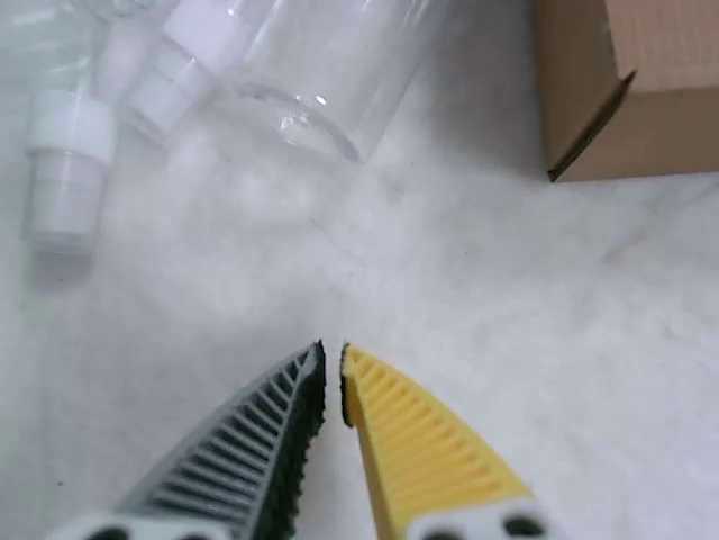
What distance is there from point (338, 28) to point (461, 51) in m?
0.044

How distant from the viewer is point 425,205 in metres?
0.173

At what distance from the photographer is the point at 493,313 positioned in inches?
6.51

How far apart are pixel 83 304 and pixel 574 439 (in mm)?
169

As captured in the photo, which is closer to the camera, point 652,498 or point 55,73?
point 652,498

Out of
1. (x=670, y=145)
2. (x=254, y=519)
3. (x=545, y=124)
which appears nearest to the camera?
(x=254, y=519)

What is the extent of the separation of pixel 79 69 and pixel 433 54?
129mm

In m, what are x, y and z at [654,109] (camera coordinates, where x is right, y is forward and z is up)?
(0.069, 0.119, 0.038)

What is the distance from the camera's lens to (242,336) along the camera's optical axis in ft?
0.561

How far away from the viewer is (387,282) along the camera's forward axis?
0.170 meters

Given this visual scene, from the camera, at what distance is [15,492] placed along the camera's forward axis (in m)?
0.166

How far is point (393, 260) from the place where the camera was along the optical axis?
0.171m

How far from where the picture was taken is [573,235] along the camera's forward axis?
0.167m

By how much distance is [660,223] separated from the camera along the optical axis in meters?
0.166

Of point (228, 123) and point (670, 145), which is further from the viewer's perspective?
point (228, 123)

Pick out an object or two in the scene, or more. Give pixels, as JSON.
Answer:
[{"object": "clear bottle", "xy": [337, 68]}]

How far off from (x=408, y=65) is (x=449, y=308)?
0.086 m

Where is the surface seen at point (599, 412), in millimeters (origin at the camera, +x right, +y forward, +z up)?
(74, 157, -44)
